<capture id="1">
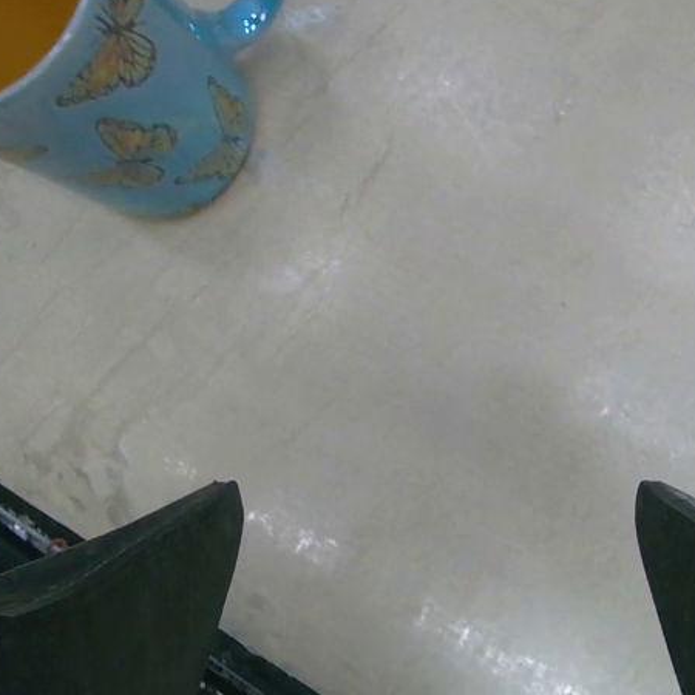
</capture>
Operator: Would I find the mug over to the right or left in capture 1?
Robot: left
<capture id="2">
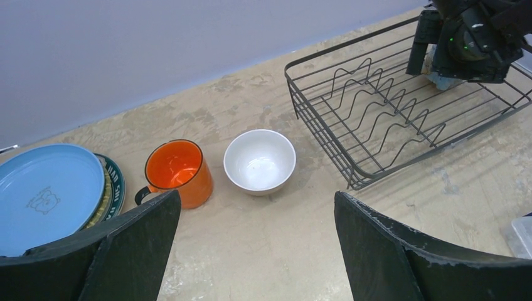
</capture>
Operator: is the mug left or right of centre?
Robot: left
